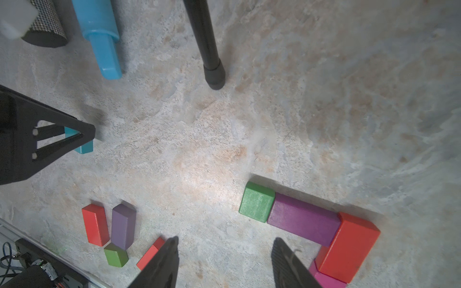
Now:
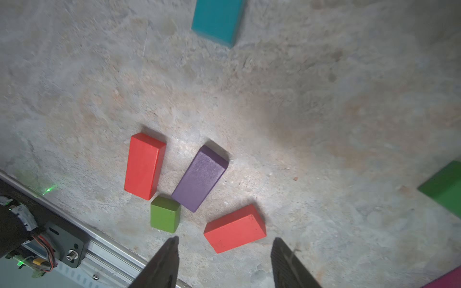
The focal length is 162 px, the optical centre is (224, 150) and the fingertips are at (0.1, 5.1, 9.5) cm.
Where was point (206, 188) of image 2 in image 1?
[124, 232]
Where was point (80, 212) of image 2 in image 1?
[79, 262]
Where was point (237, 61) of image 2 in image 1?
[116, 155]
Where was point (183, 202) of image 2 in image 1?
[117, 244]
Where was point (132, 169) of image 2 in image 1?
[88, 228]
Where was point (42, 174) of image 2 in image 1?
[56, 240]
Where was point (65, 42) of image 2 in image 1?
[48, 166]
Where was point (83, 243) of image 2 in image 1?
[83, 285]
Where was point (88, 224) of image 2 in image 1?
[85, 270]
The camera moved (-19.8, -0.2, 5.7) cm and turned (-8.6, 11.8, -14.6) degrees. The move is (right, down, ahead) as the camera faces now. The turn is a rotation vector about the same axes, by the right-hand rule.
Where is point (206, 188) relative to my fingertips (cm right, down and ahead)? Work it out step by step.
In image 1: (124, 232)
Lens distortion: small
Without the rotation = (124, 232) rotated by (8.6, -11.8, 14.6) degrees = (61, 180)
Parallax in x = 61 − 206 = -145 px
Pixels from centre = 61 − 224 = -163 px
Depth = (focal length × move right − pixels from centre × move ahead) / parallax = (162 × (-19.8) − (-163) × 5.7) / (-145) = (-3207.6 − (-929.1)) / (-145) = -2278.5 / (-145) = 15.7 cm
Right of the camera ≈ -1.8 cm
Down from the camera ≈ 3.4 cm
Offset = (right, down, depth) − fingertips = (-1.8, 3.4, 15.7) − (0.1, 5.1, 9.5) = (-1.9, -1.7, 6.2) cm
Between the fingers? no
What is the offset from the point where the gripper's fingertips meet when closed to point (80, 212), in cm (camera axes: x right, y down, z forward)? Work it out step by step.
In image 1: (79, 262)
Lens distortion: small
Without the rotation = (79, 262) rotated by (8.6, -11.8, 14.6) degrees = (-6, 203)
Parallax in x = -6 − 80 = -86 px
Pixels from centre = -6 − 224 = -230 px
Depth = (focal length × move right − pixels from centre × move ahead) / parallax = (162 × (-19.8) − (-230) × 5.7) / (-86) = (-3207.6 − (-1311)) / (-86) = -1896.6 / (-86) = 22.1 cm
Right of the camera ≈ -19.6 cm
Down from the camera ≈ 7.8 cm
Offset = (right, down, depth) − fingertips = (-19.6, 7.8, 22.1) − (0.1, 5.1, 9.5) = (-19.7, 2.7, 12.6) cm
Between the fingers? no
